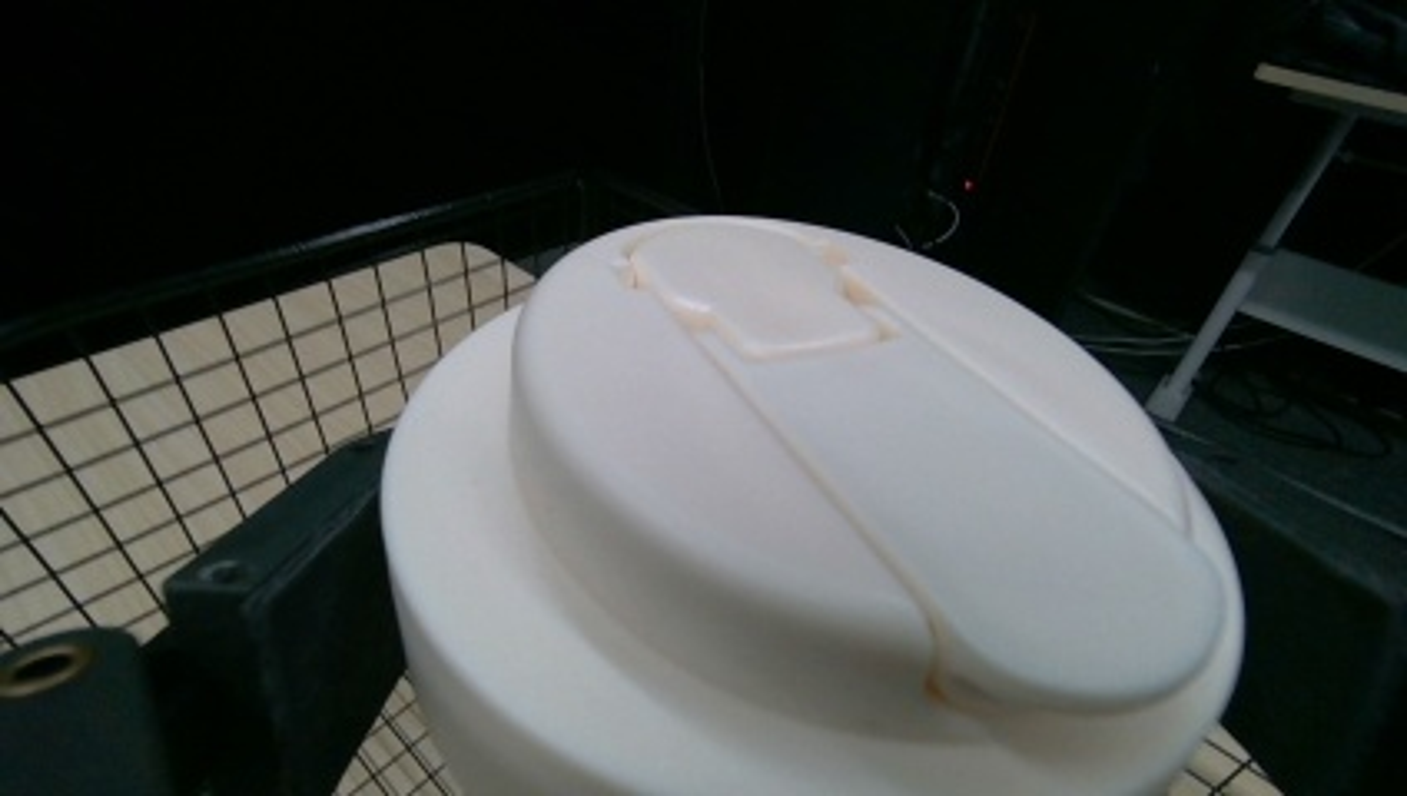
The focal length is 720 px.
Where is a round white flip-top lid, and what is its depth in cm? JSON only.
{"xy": [837, 509], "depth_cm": 6.0}
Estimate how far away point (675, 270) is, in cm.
8.5
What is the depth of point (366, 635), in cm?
7.4
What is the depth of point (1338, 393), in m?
1.780
